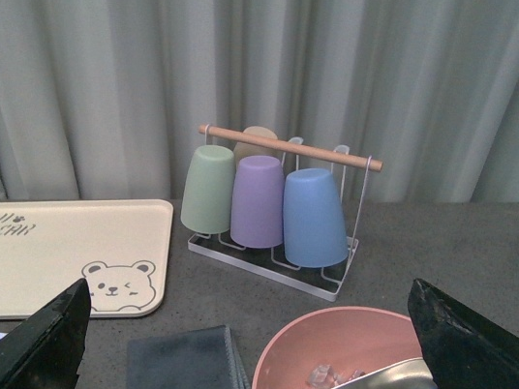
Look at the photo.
- Suppose another picture is butted against this photo's left edge. Is the pink bowl located at (350,338) nearer that shared border than the opposite edge?
= no
- If every pixel's x were replaced by width minus x, which side would the pink bowl located at (350,338) land on, right or left?
= left
